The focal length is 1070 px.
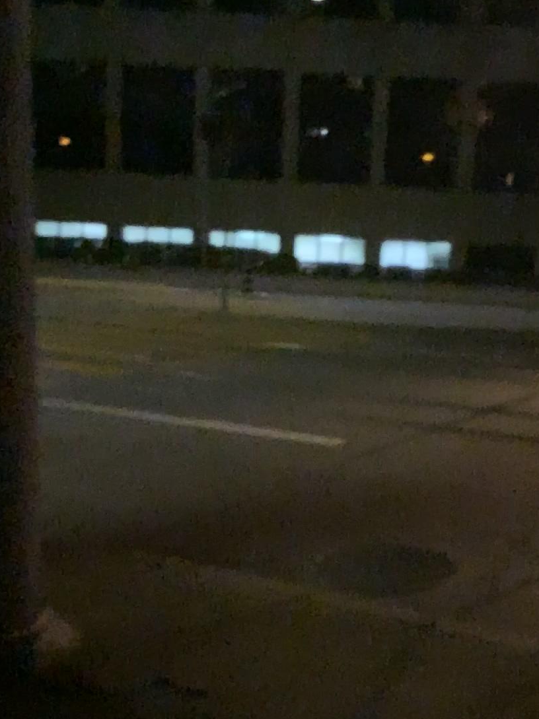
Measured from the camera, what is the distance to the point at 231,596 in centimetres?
438

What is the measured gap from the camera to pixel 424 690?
338 cm

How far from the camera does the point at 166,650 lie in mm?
3728

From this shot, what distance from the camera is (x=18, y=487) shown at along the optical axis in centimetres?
362

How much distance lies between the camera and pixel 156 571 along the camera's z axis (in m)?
4.70

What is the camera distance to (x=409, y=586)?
4615 millimetres

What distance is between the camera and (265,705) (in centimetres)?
323
